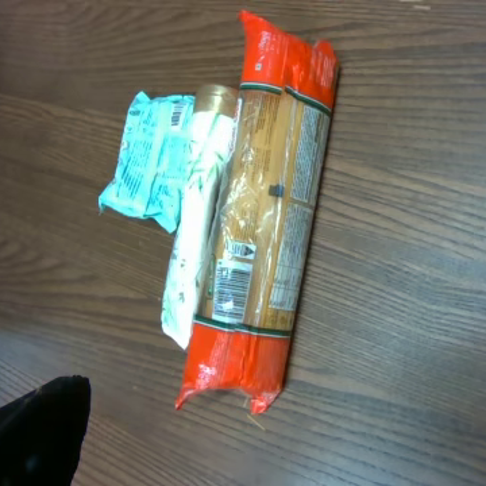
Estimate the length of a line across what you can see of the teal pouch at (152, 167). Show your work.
True size ≈ 12.2 cm
Edge pixels: (136, 218), (176, 96)
Size in pixels = sqrt((176 - 136)^2 + (218 - 96)^2) = 128 px
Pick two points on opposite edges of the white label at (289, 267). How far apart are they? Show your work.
True size ≈ 8.1 cm
Edge pixels: (281, 310), (302, 206)
Size in pixels = sqrt((302 - 281)^2 + (310 - 206)^2) = 106 px
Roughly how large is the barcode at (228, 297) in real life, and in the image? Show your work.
True size ≈ 4.3 cm
Edge pixels: (224, 322), (235, 262)
Size in pixels = sqrt((235 - 224)^2 + (322 - 262)^2) = 61 px
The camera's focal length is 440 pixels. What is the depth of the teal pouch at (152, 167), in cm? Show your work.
Distance = focal length * true size / size in pixels = 440 * 12.2 / 128 = 41.9 cm
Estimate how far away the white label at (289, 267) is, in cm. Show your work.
Distance = focal length * true size / size in pixels = 440 * 8.1 / 106 = 33.6 cm
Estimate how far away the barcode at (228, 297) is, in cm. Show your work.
Distance = focal length * true size / size in pixels = 440 * 4.3 / 61 = 31.0 cm
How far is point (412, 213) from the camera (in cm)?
33.5
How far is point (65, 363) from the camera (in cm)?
43.5
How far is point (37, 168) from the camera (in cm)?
49.4
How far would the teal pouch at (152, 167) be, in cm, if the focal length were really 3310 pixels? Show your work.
Distance = focal length * true size / size in pixels = 3310 * 12.2 / 128 = 315.5 cm
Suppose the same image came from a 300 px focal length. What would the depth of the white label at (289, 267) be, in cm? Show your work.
Distance = focal length * true size / size in pixels = 300 * 8.1 / 106 = 22.9 cm
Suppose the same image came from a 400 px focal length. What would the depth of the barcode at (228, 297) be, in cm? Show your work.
Distance = focal length * true size / size in pixels = 400 * 4.3 / 61 = 28.2 cm
